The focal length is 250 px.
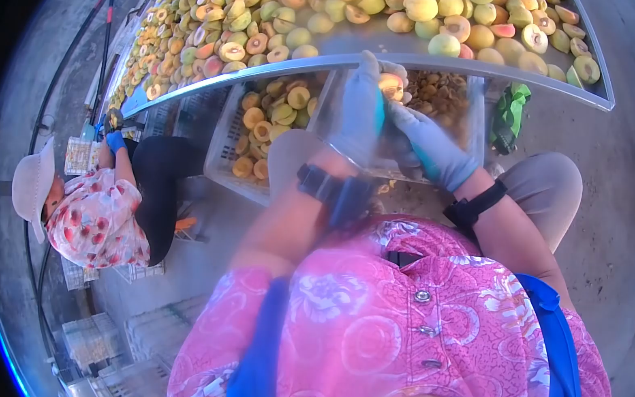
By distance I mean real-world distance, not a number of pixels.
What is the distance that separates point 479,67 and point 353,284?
389mm

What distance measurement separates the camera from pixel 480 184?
0.879 ft

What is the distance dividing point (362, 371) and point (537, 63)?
533mm

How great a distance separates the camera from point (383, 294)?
194mm

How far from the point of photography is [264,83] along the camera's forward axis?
0.794 meters

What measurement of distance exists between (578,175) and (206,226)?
4.470 ft

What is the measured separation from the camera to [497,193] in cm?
26.2

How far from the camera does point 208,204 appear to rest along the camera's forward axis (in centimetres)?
114.6

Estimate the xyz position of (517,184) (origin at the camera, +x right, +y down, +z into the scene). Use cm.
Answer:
(28.9, -2.7, 27.9)

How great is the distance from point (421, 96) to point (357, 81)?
450 mm

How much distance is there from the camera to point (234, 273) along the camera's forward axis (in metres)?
0.246

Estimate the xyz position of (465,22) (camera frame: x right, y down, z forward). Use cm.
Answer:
(24.9, -33.7, 31.6)

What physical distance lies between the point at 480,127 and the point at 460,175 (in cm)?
27.2

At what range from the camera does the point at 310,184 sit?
309 millimetres

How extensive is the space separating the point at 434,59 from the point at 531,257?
339mm

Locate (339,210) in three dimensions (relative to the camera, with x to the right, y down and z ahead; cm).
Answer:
(2.7, 1.4, 30.9)

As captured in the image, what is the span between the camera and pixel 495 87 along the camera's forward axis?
15.11 inches

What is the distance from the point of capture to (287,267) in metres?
0.295
